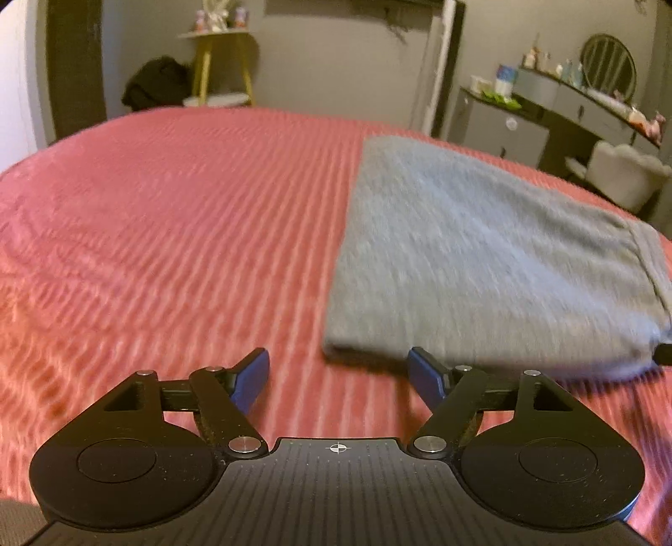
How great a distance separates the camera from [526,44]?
1070 mm

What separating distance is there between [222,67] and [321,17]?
0.670 meters

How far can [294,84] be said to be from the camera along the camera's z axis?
1.591 m

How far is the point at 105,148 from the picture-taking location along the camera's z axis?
37.6 cm

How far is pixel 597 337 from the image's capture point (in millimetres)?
135

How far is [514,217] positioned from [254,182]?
0.255 metres

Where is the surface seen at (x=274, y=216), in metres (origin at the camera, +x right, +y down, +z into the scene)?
(-0.056, -0.055, 0.273)

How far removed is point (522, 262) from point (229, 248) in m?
0.217

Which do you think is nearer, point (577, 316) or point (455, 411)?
point (455, 411)

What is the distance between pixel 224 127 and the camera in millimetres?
436

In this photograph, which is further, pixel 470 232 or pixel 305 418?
pixel 470 232

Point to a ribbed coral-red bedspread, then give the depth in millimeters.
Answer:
[167,234], 239 millimeters

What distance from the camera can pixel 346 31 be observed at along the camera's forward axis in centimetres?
134.2

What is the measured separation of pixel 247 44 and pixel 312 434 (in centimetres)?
203.7

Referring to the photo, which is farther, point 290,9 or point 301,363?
point 290,9

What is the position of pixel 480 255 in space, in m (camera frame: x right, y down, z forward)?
(0.091, -0.014, 0.186)

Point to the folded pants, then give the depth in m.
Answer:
(482, 261), 0.183 m

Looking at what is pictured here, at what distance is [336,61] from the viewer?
1.472 metres

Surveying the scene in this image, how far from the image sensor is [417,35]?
1288mm
